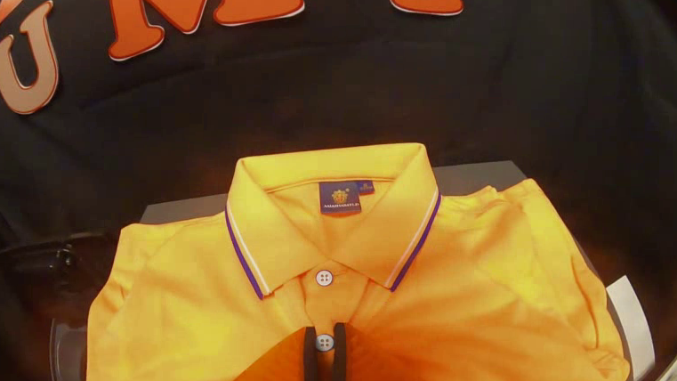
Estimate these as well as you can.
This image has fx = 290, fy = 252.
How much farther from the viewer is the point at x=503, y=68 than the point at x=129, y=320?
Answer:
35.5 cm
How much depth separates the point at x=320, y=4 from the point at x=552, y=141?
Answer:
27.4 cm
checking depth order, the point at x=289, y=110 or the point at x=131, y=349 nearer the camera?
Answer:
the point at x=131, y=349
